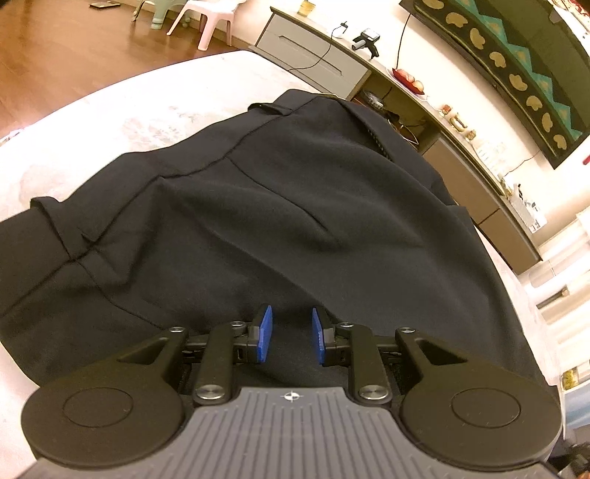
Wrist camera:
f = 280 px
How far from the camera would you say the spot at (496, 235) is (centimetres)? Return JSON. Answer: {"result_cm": 146}
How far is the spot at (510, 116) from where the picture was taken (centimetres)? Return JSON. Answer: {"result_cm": 124}
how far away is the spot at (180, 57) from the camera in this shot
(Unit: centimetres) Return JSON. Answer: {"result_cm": 129}
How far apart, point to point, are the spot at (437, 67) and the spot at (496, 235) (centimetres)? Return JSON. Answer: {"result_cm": 114}
